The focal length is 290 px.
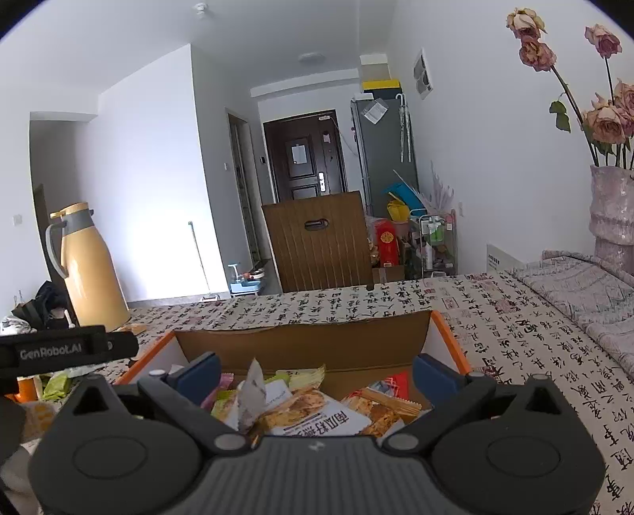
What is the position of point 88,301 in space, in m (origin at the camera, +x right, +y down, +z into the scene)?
(-0.514, 0.034, 0.513)

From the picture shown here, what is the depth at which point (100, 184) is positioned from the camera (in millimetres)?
2541

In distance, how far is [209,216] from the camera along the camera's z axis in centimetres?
259.4

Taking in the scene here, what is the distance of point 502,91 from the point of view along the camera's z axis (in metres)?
0.81

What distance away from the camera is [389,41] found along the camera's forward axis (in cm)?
231.2

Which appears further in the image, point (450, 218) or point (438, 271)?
point (438, 271)

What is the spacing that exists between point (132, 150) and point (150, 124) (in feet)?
1.14

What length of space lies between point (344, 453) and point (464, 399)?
0.130ft

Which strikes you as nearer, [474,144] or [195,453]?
[195,453]

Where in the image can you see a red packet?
(390, 390)

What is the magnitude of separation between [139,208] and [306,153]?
2.74m

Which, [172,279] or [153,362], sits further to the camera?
[172,279]

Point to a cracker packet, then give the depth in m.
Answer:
(313,414), 0.173 m

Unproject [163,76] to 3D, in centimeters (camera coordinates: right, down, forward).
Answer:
(-155.3, -211.6, 210.1)

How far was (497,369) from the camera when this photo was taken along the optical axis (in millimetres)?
283

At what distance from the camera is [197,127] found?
230.5 centimetres

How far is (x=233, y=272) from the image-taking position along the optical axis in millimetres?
2932

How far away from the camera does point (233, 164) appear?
3176 millimetres

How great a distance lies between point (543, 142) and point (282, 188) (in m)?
4.25
